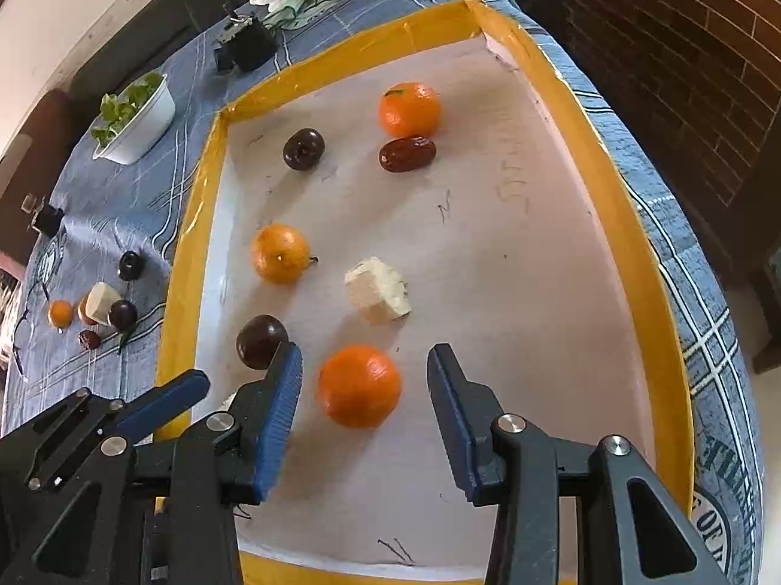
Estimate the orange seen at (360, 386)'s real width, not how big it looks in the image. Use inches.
1.3 in

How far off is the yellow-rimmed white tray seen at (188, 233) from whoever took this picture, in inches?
8.8 in

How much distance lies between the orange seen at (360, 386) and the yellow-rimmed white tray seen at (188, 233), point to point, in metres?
0.157 m

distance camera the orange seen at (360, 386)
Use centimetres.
13.5 cm

